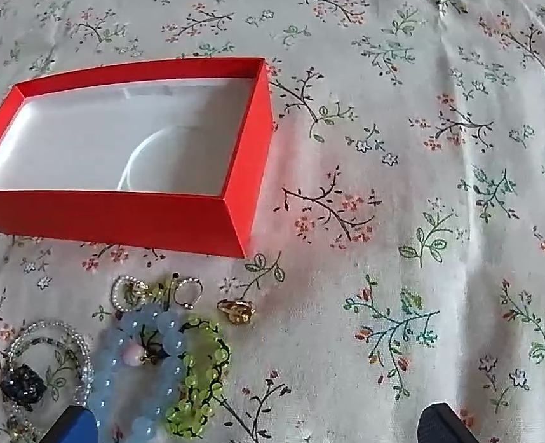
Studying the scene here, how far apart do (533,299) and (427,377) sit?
2.95 inches

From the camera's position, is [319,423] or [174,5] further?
[174,5]

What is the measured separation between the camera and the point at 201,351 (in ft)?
0.57

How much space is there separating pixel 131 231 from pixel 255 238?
6.5 centimetres

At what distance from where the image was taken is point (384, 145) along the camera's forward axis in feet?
0.75

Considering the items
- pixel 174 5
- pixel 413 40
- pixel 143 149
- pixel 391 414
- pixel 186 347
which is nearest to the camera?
pixel 391 414

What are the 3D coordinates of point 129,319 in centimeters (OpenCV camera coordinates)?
(-7.2, 4.8, 18.3)

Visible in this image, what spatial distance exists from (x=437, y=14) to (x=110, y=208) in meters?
0.30

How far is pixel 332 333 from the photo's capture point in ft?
0.56

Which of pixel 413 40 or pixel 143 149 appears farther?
pixel 413 40

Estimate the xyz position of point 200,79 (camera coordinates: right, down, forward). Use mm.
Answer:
(-40, -83, 213)

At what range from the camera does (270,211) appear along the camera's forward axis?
216mm

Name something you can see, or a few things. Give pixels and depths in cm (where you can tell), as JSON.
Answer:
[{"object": "green bead bracelet", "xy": [204, 377]}, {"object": "blue bead bracelet", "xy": [136, 384]}, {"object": "gold ring", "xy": [236, 310]}, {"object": "empty red box", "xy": [105, 215], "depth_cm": 18.2}, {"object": "black bead ornament", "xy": [23, 382], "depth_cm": 16.6}]

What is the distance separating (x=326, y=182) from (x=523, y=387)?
0.15 metres

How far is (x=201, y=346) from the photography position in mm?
174

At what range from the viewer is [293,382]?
0.16 meters

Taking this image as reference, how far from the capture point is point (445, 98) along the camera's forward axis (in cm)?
24.3

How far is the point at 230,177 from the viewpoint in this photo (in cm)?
15.9
